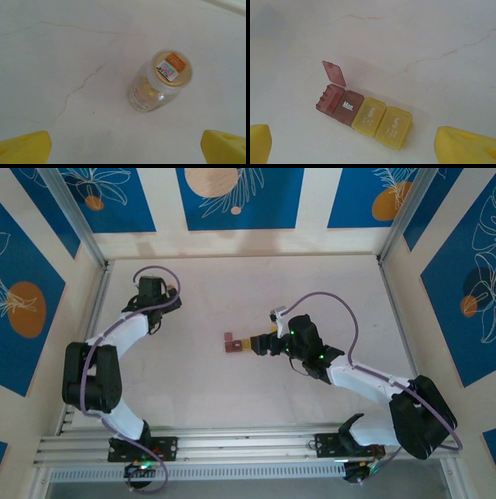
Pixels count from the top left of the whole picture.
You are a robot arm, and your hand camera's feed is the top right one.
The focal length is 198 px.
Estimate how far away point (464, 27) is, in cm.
26.5
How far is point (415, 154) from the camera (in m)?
0.206
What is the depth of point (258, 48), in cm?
39.7
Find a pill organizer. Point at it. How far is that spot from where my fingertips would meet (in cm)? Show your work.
Where the fingertips would meet: pixel (352, 135), depth ≈ 9.4 cm
Pill organizer: pixel (363, 117), depth ≈ 22.1 cm
Ahead = object depth - fingertip depth = 22.1 - 9.4 = 12.7 cm
Right of the fingertips ≈ 1.4 cm
Down from the fingertips ≈ 2.6 cm
Distance = √(ahead² + right² + down²) = √(12.7² + 1.4² + 2.6²) = 13.0 cm
